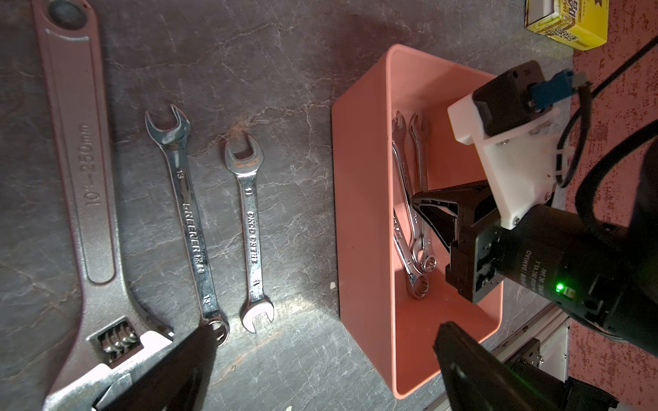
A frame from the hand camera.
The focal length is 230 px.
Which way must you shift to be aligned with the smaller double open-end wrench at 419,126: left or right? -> Right.
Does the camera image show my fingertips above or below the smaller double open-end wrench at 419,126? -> Below.
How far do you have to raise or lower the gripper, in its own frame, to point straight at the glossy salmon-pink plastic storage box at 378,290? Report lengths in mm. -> Down by 42 millimeters.
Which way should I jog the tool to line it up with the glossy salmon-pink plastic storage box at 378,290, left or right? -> Right.
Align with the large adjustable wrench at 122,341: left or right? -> Left.
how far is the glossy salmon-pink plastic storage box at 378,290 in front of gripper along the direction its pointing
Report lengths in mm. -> 63 millimeters.
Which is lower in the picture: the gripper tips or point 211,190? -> The gripper tips.
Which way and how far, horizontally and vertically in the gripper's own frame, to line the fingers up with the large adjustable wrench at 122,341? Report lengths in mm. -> Left by 129 millimeters; down by 50 millimeters.
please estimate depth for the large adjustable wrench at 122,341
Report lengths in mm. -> 145 millimeters.
